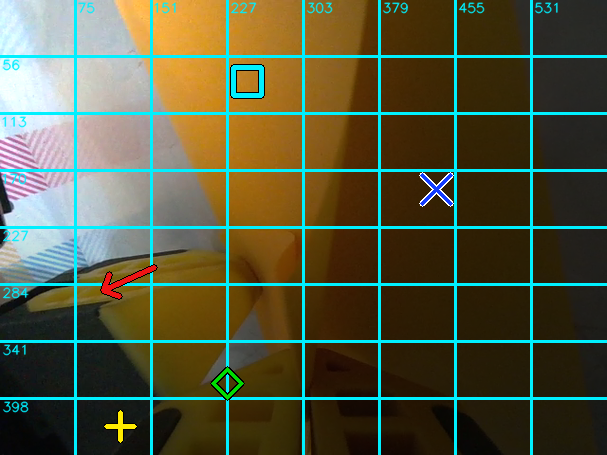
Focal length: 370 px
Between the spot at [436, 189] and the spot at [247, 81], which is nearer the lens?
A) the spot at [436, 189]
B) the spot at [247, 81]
A
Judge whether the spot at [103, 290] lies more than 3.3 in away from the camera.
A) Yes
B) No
A
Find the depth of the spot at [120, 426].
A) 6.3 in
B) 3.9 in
B
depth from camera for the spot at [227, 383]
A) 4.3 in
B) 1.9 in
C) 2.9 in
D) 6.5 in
C
